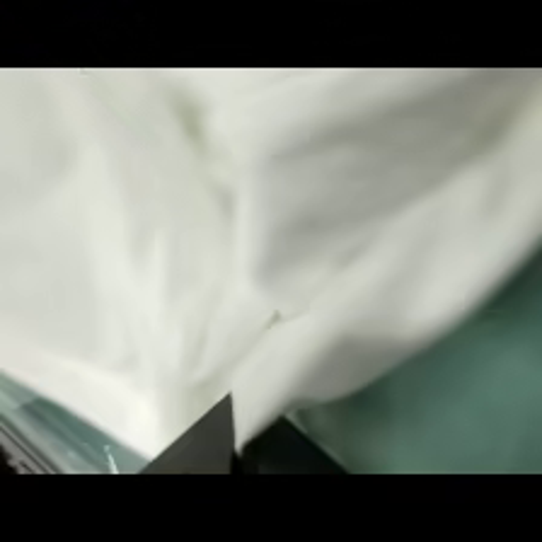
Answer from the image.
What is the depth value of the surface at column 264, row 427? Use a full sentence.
Along the camera's viewing axis, the surface at column 264, row 427 is 6.4 in out.
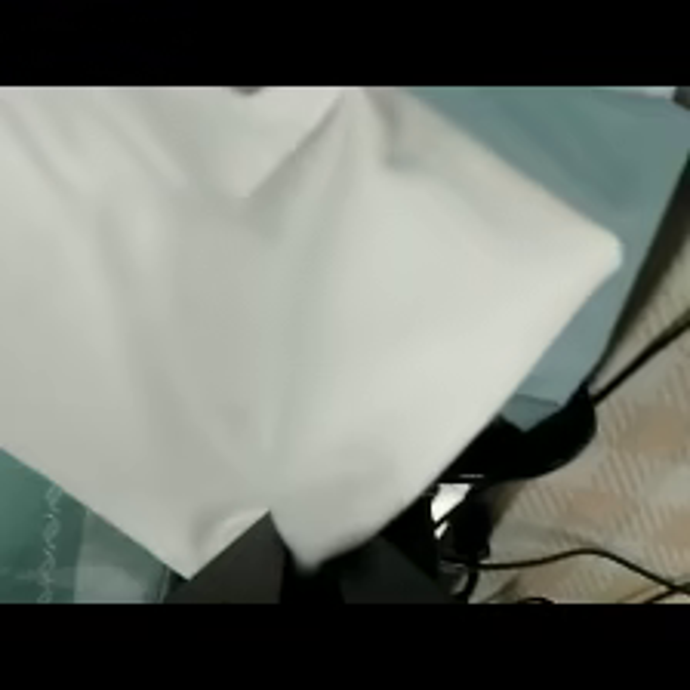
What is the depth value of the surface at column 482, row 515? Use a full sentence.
Along the camera's viewing axis, the surface at column 482, row 515 is 18.4 in out.
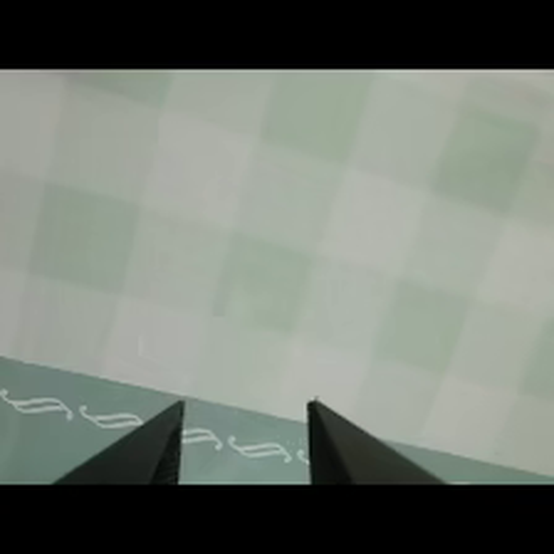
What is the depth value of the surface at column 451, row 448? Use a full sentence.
Along the camera's viewing axis, the surface at column 451, row 448 is 11.5 in out.
